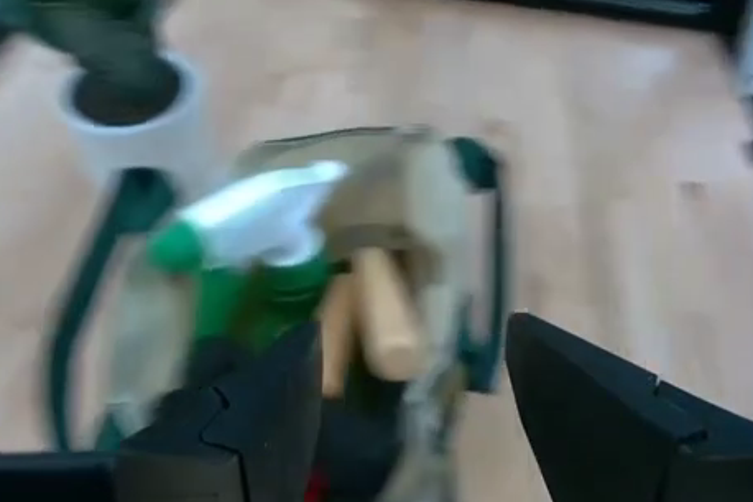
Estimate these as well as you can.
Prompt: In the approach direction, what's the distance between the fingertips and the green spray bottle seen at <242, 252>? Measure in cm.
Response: 9.1 centimetres

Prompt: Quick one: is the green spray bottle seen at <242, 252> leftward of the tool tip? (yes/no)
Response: Yes

